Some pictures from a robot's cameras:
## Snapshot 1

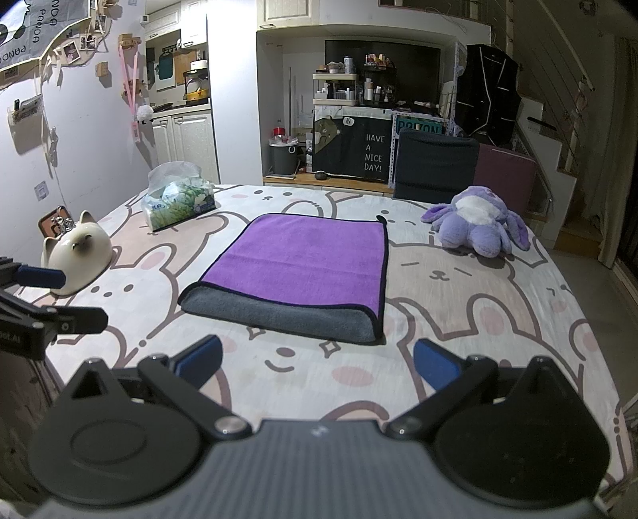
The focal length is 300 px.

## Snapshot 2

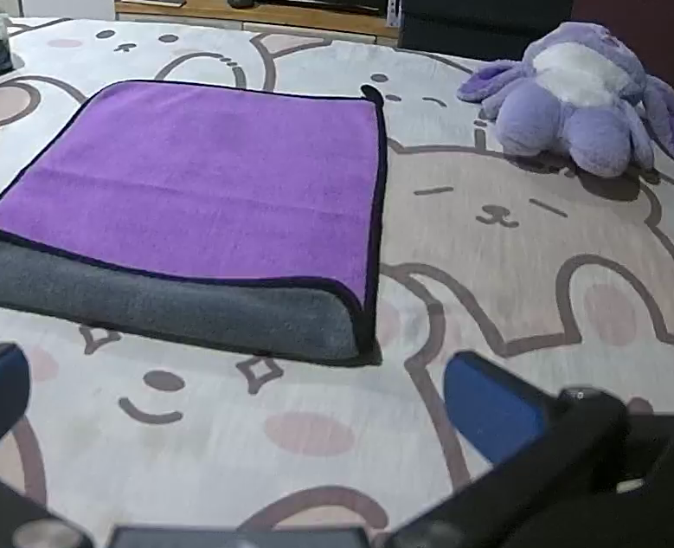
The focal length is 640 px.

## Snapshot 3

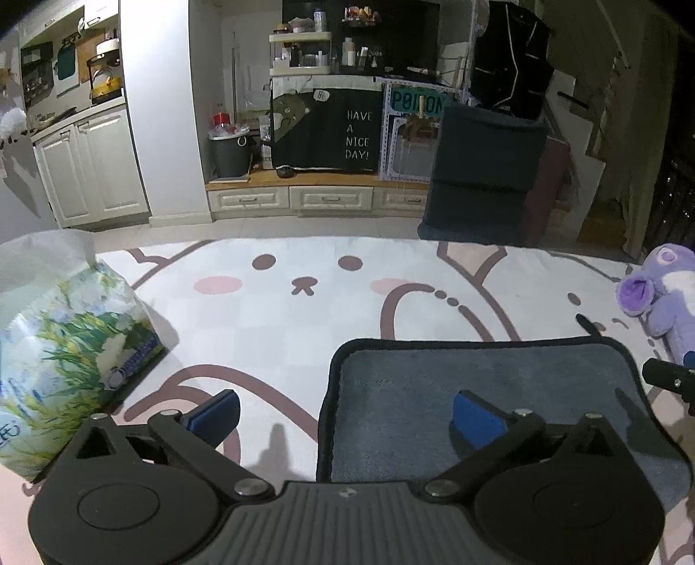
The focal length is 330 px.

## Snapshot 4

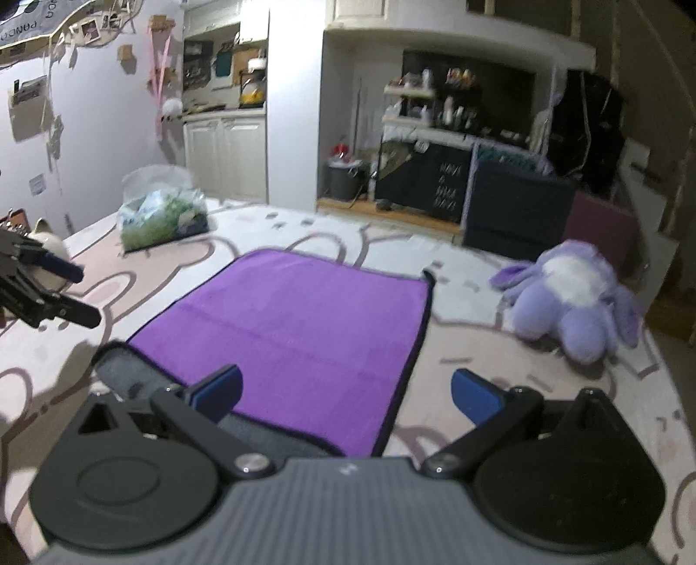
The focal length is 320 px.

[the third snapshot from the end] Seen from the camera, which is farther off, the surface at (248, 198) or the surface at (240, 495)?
surface at (248, 198)
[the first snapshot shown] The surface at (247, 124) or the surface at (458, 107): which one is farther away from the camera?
surface at (247, 124)
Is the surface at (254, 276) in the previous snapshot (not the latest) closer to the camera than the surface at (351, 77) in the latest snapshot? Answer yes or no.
Yes
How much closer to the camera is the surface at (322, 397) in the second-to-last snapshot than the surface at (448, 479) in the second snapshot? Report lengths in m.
0.11
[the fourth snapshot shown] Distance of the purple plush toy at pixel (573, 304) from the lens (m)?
0.32
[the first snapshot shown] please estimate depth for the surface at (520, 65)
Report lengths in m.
1.32
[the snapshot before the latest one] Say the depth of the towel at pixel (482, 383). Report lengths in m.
0.22
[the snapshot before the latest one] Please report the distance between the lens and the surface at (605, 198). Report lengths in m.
2.03
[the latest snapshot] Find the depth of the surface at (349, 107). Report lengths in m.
2.19
